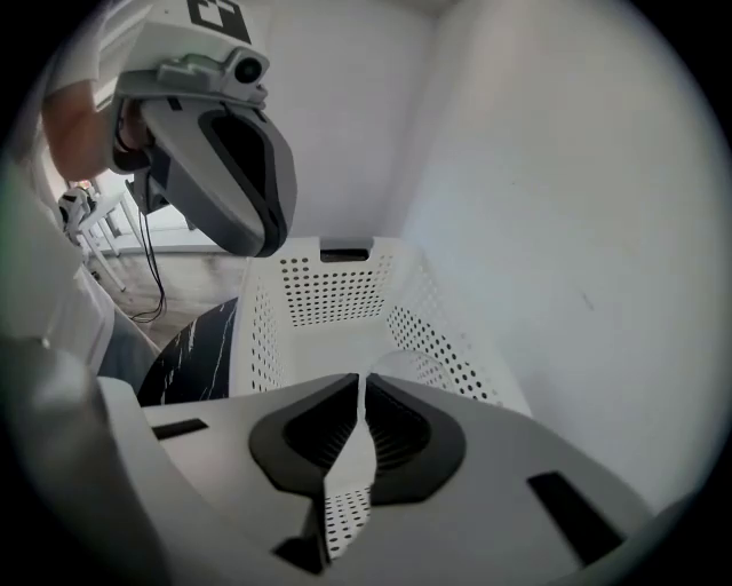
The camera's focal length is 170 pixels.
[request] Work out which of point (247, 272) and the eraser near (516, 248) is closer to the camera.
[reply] No eraser in view, so I can't say.
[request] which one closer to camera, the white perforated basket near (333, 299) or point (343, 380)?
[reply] Point (343, 380) is nearer.
